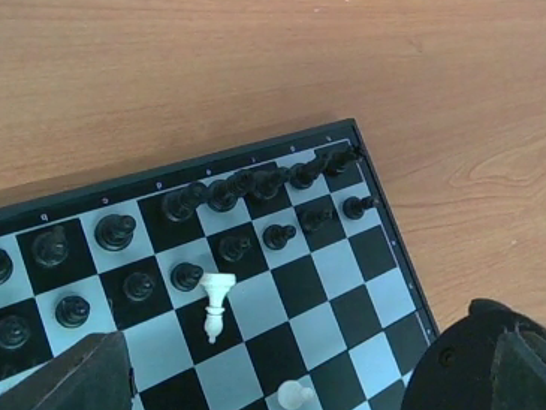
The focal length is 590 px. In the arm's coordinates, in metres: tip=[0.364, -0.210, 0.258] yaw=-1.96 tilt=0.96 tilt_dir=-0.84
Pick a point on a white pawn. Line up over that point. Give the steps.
White pawn: pixel (293, 398)
Going straight down, the gripper lands at: (49, 388)
Offset right in the picture ~ 0.128 m
Offset up in the picture ~ -0.004 m
Picture right, in the arm's axes = (cos(yaw), sin(yaw)) = (cos(-1.96), sin(-1.96)) = (-0.379, -0.925)
Picture up, in the arm's axes = (-sin(yaw), cos(yaw)) = (0.925, -0.379)
Move = offset right * picture right + offset up * picture up = 0.128 * (-0.379, -0.925) + (-0.004) * (0.925, -0.379) = (-0.052, -0.117) m
Goal = tip + move = (0.364, -0.210) + (-0.052, -0.117) = (0.312, -0.327) m
Length of the move = sqrt((-0.052)**2 + (-0.117)**2) = 0.128 m
Lined up before moving (within 0.02 m)? 0.128 >= 0.02, so no
